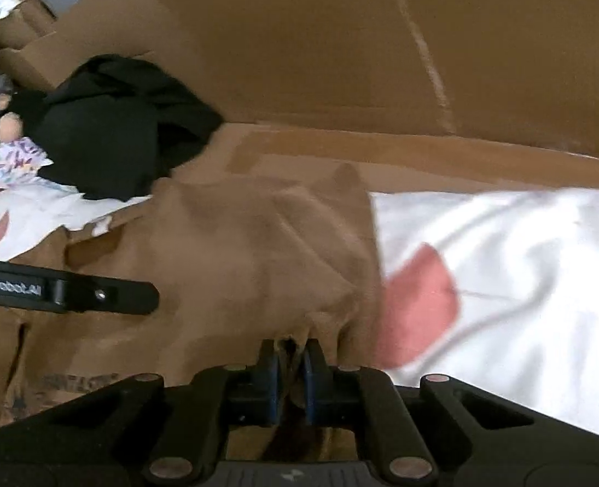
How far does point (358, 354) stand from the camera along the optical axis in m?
0.188

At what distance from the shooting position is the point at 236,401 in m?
0.086

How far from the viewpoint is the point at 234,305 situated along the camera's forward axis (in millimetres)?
225

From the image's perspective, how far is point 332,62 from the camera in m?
0.270

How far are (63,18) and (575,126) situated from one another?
599 millimetres

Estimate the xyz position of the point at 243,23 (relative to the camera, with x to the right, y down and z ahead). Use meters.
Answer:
(-0.043, -0.169, 0.279)

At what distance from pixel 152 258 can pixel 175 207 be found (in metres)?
0.050

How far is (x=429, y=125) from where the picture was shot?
27.2cm

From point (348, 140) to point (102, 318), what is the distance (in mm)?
246

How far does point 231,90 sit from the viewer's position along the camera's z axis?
0.383 m

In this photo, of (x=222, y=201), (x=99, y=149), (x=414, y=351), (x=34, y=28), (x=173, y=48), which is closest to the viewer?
(x=414, y=351)

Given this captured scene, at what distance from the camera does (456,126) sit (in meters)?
0.257

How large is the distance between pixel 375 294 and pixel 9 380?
406 mm

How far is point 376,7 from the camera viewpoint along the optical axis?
0.677ft

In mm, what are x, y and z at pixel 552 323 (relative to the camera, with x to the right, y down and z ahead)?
(108, 33, 147)

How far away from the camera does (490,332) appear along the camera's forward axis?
16.3 centimetres

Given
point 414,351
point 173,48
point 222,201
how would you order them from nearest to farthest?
point 414,351 → point 222,201 → point 173,48

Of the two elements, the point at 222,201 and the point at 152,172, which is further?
the point at 152,172

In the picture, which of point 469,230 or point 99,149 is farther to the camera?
point 99,149

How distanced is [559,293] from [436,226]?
0.251 feet

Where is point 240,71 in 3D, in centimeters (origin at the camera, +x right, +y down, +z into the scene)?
(-5.3, -15.6, 34.3)

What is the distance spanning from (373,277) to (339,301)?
0.022 m

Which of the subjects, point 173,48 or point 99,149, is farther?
point 99,149
